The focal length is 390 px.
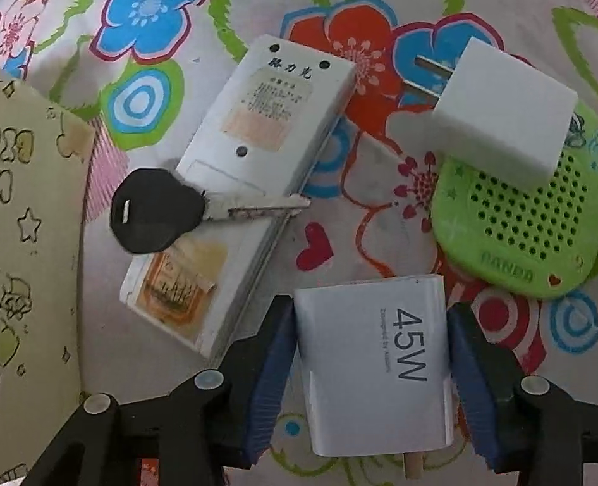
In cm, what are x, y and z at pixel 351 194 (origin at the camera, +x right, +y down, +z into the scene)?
(2.0, -1.9, 14.8)

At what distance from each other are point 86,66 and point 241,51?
3.91 inches

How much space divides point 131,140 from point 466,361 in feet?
0.54

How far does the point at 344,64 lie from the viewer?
0.14 metres

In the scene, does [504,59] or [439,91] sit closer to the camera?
[504,59]

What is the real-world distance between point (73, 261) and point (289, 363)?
0.380 feet

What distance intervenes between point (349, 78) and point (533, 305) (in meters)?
0.11

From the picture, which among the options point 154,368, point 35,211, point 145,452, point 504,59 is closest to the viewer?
point 145,452

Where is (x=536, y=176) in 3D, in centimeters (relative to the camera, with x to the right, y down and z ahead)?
(7.8, -2.1, 11.0)

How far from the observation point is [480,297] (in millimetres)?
134

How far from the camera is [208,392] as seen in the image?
7.8 centimetres

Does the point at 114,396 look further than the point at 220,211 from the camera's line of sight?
Yes

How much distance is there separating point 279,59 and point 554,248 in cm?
13.0

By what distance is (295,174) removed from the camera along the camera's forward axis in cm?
13.3

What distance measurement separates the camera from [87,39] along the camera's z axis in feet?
0.61

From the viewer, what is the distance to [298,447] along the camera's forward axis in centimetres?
13.8

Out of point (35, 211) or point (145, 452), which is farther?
point (35, 211)

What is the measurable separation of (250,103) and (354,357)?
0.10m

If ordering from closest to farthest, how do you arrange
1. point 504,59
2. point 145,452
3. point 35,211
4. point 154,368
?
point 145,452 → point 504,59 → point 35,211 → point 154,368

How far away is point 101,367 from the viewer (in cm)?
15.7

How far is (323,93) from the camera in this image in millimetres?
135

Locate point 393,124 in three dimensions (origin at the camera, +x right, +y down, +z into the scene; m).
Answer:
(0.038, -0.048, 0.149)

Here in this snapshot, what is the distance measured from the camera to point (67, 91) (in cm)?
18.2
